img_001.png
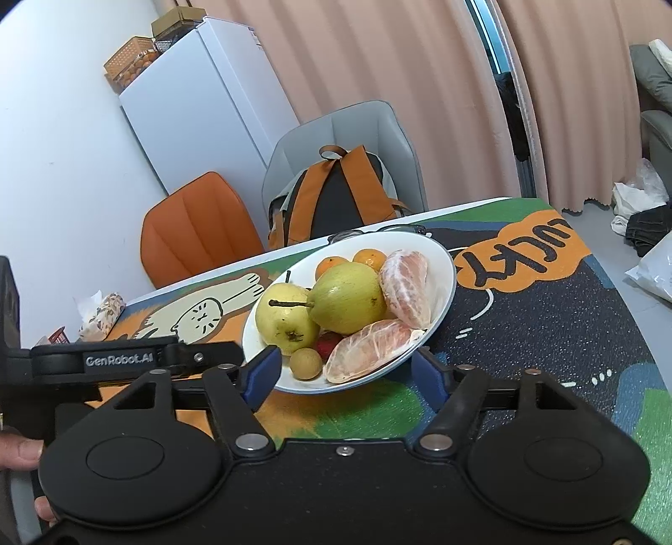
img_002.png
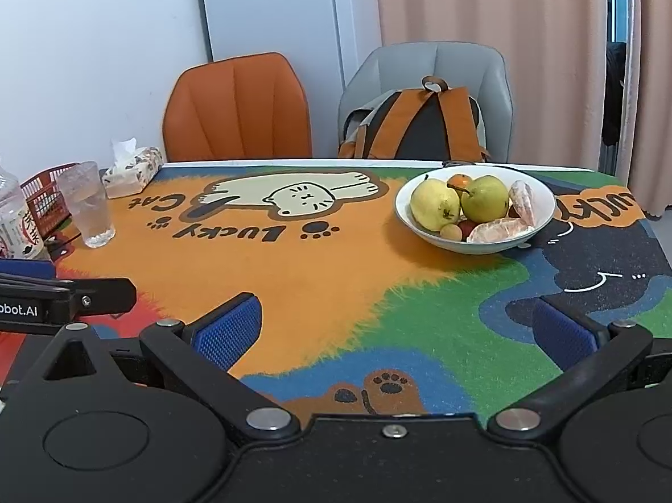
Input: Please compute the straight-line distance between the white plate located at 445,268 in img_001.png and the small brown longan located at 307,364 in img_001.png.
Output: 13.9 centimeters
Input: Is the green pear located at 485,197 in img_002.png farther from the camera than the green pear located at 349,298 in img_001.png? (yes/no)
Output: yes
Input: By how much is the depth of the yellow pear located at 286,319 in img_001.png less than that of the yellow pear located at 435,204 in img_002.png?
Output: 24.9 centimeters
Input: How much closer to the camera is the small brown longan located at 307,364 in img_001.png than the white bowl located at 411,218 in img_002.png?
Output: 28.6 centimeters
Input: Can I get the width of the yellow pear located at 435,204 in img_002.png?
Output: 5.9 centimeters
